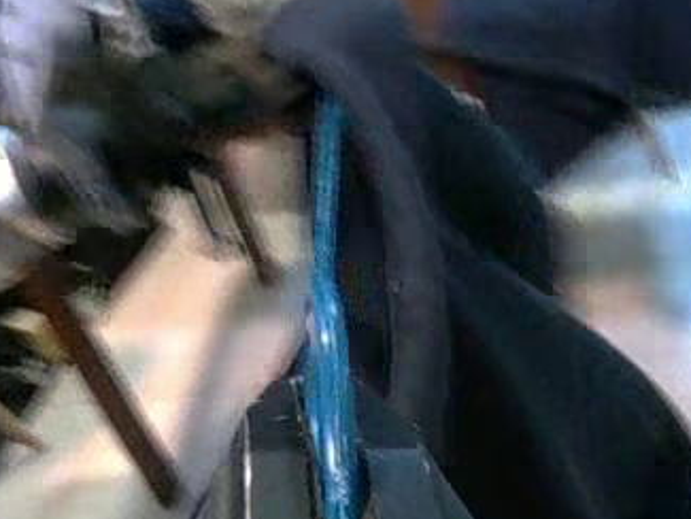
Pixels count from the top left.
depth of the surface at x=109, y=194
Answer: About 30.6 cm.
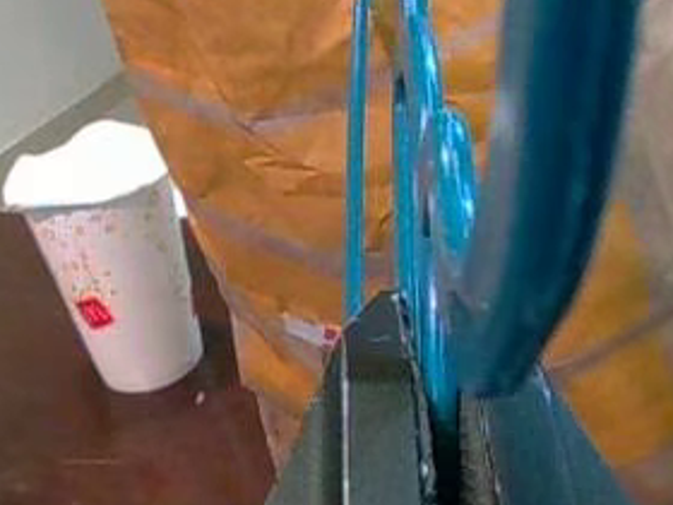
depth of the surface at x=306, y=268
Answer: About 26.6 cm.
